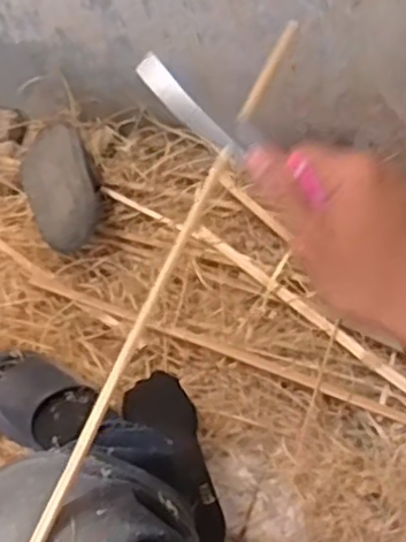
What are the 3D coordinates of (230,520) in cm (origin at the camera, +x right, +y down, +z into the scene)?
(3.5, 32.0, 90.5)

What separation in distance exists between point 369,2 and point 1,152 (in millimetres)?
677

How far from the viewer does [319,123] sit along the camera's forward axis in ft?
3.834

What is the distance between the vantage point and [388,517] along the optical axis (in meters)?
0.852

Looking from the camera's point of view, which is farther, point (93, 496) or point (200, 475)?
point (200, 475)

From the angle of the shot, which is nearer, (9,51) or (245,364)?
(245,364)

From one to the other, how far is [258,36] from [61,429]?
643 mm

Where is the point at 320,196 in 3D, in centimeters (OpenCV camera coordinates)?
(6.5, -4.1, 40.0)

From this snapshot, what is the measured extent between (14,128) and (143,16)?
36.9cm

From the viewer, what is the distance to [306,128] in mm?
1182

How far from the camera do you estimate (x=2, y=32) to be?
1273 millimetres

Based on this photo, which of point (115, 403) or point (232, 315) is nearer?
point (115, 403)

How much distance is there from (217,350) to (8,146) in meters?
0.599

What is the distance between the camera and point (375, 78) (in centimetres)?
108.5

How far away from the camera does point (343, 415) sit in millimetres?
949

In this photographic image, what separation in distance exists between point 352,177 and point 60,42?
3.309 ft

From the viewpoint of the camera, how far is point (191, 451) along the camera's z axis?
77.4 centimetres

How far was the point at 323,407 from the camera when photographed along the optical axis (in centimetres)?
95.0

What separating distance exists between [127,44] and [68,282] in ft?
1.355

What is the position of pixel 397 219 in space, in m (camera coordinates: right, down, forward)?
(0.099, -0.026, 0.369)

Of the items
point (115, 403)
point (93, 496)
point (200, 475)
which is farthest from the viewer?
point (115, 403)

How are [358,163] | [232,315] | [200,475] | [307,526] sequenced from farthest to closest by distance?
[232,315], [307,526], [200,475], [358,163]

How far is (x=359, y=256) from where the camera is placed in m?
0.365
